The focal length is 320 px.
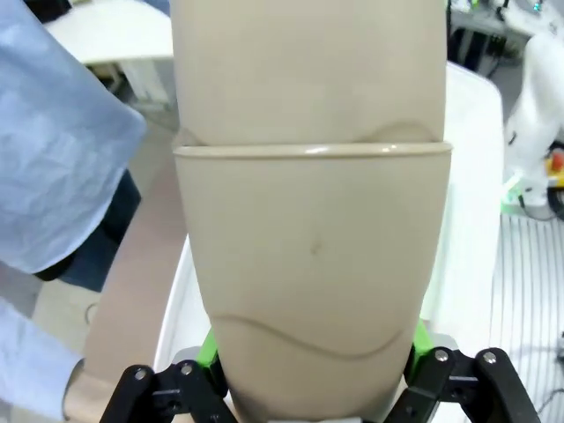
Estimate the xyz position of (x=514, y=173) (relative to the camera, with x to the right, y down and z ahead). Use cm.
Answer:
(54.7, -10.5, 61.3)

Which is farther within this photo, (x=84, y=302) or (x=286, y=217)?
(x=84, y=302)

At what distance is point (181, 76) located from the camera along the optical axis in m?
0.068

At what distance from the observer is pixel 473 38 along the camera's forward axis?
1448mm

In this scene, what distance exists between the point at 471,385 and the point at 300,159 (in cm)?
9.1

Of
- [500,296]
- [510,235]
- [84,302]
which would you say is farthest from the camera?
[84,302]

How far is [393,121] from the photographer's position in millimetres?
61

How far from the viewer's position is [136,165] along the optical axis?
181.3 centimetres

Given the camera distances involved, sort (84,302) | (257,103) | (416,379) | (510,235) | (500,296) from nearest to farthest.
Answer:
(257,103), (416,379), (500,296), (510,235), (84,302)

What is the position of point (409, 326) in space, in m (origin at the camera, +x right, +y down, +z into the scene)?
(0.037, 0.032, 0.086)

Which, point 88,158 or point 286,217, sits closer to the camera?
point 286,217

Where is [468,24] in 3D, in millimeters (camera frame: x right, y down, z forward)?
(987, -1028, 1273)

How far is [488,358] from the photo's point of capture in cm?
8.2

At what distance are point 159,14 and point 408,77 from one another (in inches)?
52.95

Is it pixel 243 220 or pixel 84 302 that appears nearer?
pixel 243 220

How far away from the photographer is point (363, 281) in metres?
0.070

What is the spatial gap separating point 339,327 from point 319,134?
0.149ft

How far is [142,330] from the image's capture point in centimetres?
46.1

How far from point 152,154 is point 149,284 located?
1.549m

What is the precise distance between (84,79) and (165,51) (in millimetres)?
512

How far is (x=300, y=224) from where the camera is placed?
65mm

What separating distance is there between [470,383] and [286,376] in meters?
0.061

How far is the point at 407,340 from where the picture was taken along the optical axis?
0.088 metres
